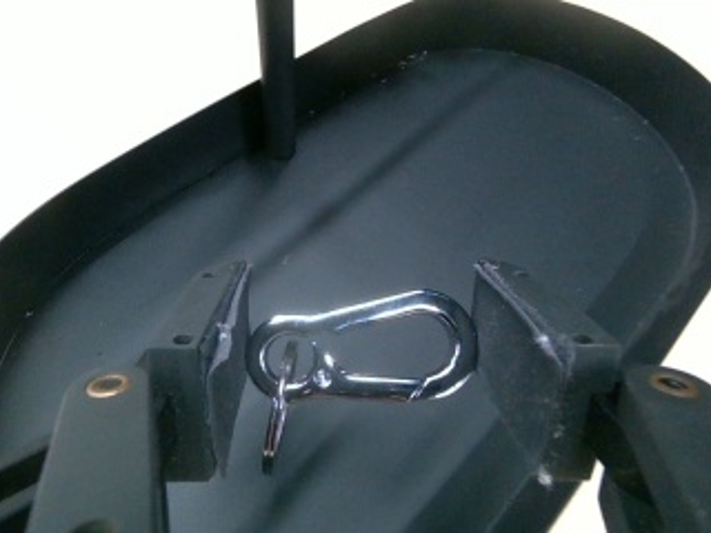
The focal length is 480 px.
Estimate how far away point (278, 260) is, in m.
0.170
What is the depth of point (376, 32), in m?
0.211
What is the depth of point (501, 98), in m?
0.222
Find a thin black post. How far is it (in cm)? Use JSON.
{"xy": [285, 138], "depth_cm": 18.8}
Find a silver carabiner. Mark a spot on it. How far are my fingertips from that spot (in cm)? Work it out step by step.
Where the fingertips would meet: pixel (356, 298), depth: about 11.4 cm
Silver carabiner: pixel (358, 385), depth: about 9.4 cm
Ahead = object depth - fingertip depth = 9.4 - 11.4 = -2.0 cm
Right of the fingertips: about -0.1 cm
Down from the fingertips: about 1.6 cm
Distance = sqrt(ahead^2 + right^2 + down^2) = sqrt((-2.0)^2 + (-0.1)^2 + 1.6^2) = 2.6 cm
